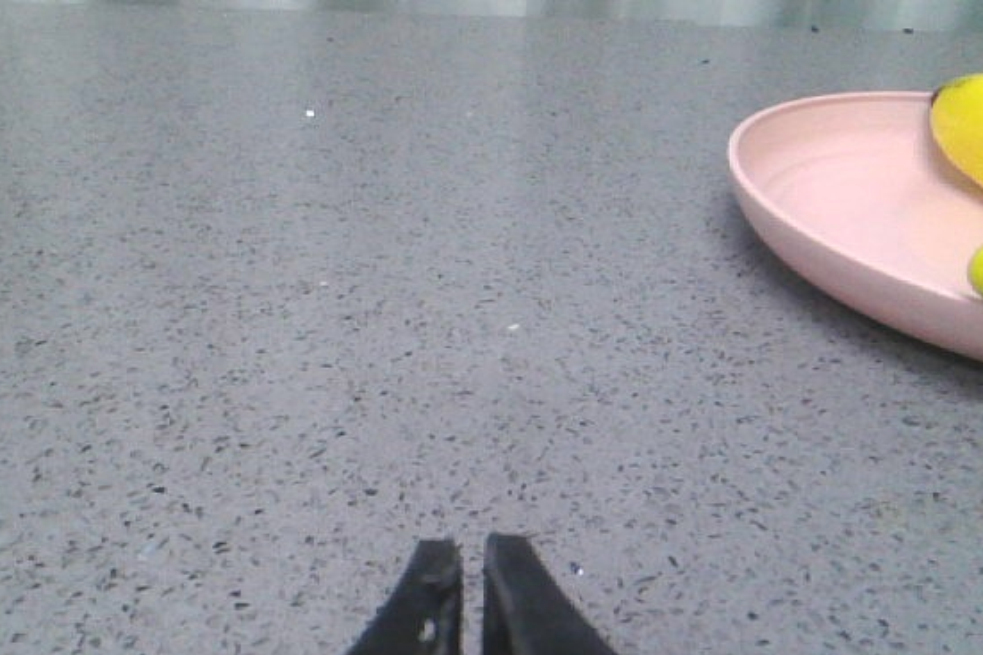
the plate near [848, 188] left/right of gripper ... Right.
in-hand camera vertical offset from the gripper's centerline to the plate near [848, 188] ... Up: 26 millimeters.
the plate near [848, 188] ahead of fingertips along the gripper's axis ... 245 millimeters.
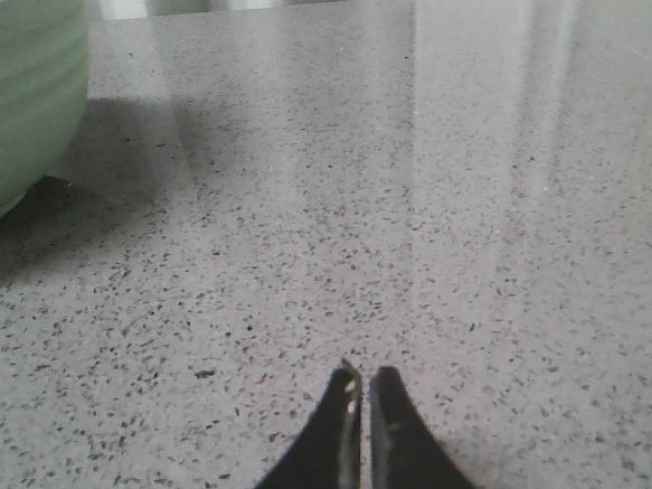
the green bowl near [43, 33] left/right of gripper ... Left.
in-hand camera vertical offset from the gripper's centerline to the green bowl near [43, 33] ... Up: 77 millimeters.
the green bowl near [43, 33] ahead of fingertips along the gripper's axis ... 124 millimeters.
